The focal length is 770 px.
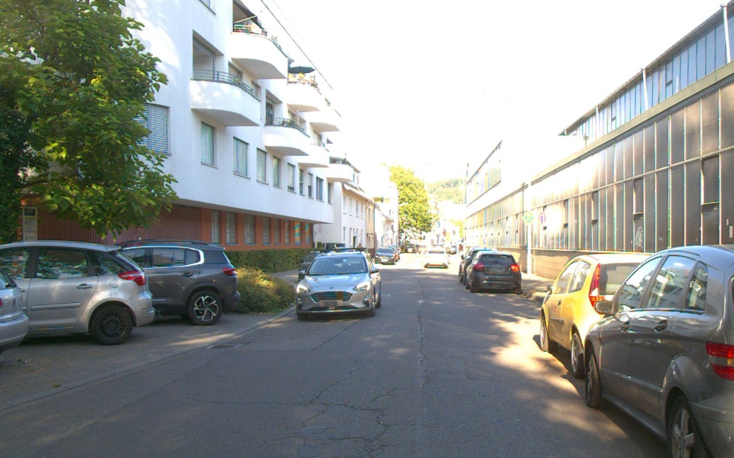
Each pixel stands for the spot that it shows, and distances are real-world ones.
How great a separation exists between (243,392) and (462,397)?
2.51 metres

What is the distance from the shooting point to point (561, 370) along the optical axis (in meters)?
9.83

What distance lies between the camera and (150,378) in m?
10.1

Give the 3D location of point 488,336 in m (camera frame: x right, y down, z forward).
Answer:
(2.16, 1.84, 13.64)

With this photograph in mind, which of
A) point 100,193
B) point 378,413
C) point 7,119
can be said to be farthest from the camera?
point 100,193

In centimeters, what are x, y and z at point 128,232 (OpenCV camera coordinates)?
(-686, 10, 2263)

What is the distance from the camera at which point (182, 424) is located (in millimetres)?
7171

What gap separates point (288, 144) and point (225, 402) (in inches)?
1264

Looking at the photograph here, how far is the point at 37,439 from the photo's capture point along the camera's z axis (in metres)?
6.89

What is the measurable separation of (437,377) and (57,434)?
421 centimetres

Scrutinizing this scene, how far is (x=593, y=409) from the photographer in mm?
7483

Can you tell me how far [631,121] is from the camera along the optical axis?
2060cm

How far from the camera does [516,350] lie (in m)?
11.8

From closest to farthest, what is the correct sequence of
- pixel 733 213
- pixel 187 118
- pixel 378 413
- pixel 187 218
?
pixel 378 413, pixel 733 213, pixel 187 118, pixel 187 218

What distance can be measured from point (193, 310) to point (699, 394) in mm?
12656

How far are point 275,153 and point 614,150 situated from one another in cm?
2272

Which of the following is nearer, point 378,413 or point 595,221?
point 378,413

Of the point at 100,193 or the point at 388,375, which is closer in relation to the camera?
the point at 388,375

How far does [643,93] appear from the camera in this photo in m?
37.0

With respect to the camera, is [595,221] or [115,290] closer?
[115,290]

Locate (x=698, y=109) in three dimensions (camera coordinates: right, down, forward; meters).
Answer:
(6.85, -2.35, 15.66)

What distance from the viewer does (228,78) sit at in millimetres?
33168

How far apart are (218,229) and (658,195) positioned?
76.0 feet
